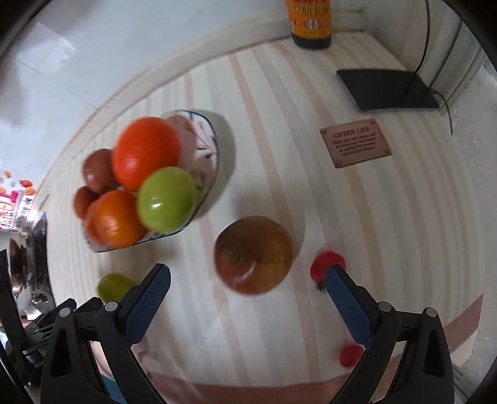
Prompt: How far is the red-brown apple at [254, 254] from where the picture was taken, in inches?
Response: Around 5.2 in.

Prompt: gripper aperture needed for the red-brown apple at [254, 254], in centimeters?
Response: I'd say 6.4 cm.

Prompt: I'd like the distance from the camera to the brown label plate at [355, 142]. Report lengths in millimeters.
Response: Around 175 mm.

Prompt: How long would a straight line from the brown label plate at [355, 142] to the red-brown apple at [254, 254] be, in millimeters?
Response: About 159 mm, straight-line.

